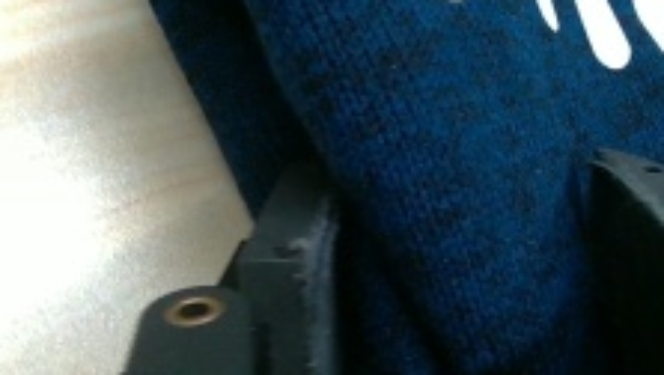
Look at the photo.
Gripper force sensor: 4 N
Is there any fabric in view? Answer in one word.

Yes

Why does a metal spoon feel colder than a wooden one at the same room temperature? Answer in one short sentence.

Metal conducts heat away from your hand faster than wood does.

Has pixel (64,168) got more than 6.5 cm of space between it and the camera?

yep

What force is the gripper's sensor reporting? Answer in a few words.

4 N

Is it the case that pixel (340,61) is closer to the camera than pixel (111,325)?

yep

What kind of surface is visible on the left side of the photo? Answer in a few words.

A pale, wood-look surface

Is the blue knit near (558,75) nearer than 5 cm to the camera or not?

nope

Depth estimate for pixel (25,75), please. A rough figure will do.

11 cm

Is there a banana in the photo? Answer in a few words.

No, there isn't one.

